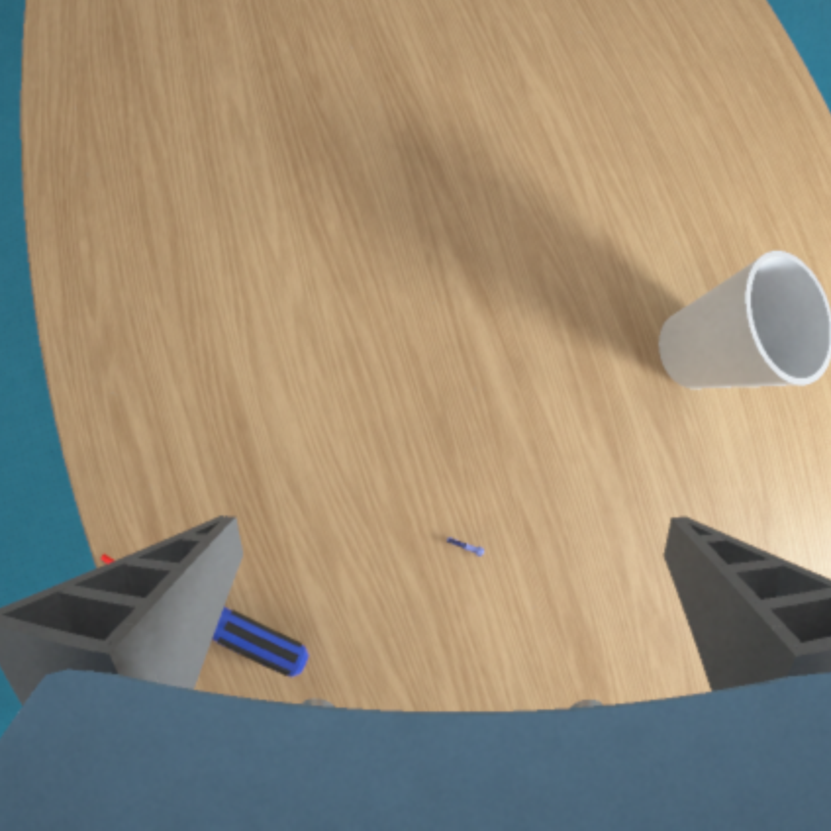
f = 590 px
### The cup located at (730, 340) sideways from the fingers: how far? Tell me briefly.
Roughly 132mm to the right.

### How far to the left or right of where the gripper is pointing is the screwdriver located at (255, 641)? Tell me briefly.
Probably 85mm to the left.

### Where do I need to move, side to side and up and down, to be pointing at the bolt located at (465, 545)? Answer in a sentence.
The offset is 6mm to the right and 86mm down.

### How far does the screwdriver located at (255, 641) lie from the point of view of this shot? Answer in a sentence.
It's roughly 226mm from the lens.

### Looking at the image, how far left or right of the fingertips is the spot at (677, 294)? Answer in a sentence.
My estimate is 136mm to the right.

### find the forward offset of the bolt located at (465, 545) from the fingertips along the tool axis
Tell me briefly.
Approximately 123mm.

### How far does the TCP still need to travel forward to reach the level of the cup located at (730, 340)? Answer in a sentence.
I'd say 139mm.

